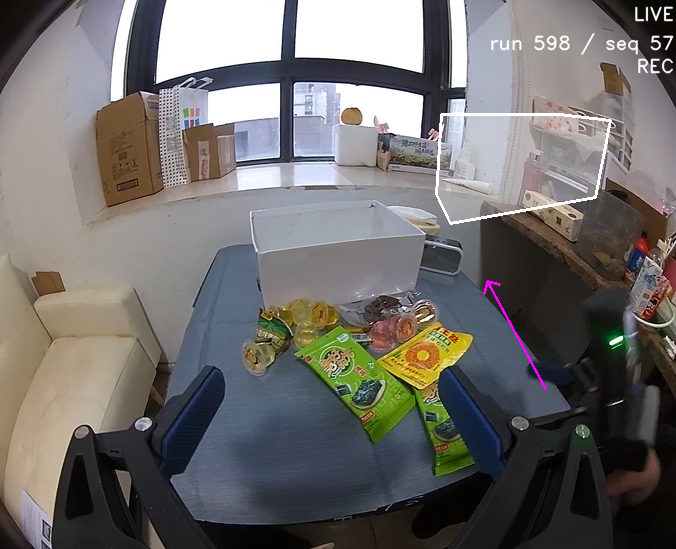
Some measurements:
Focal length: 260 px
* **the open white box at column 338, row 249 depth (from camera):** 38.6 centimeters
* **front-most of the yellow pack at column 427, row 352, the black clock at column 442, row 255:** the yellow pack
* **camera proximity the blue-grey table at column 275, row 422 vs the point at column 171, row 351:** the blue-grey table at column 275, row 422
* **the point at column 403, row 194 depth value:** 71.3 centimeters
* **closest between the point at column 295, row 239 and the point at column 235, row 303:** the point at column 235, row 303
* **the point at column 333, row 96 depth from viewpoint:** 96.0 centimeters
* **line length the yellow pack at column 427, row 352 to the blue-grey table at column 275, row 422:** 21.9 centimeters
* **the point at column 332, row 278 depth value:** 41.3 centimeters
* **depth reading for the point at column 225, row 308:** 43.4 centimeters
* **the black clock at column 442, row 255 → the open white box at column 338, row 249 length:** 26.9 centimeters
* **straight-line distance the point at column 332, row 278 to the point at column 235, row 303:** 18.4 centimeters
